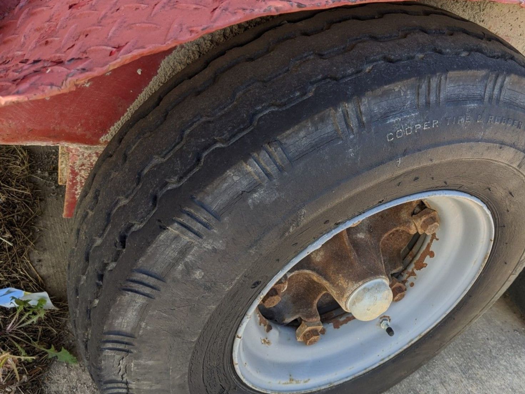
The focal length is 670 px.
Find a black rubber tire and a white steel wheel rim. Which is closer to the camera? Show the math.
Black rubber tire: pixel (292, 189), depth ≈ 73.4 cm
White steel wheel rim: pixel (369, 338), depth ≈ 108.4 cm
Compare the depths: 73.4 < 108.4
Answer: black rubber tire
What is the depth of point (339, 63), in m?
0.74
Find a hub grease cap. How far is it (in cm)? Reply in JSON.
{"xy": [370, 299], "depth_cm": 97.3}
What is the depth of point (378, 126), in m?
0.74
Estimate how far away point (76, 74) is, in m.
0.61
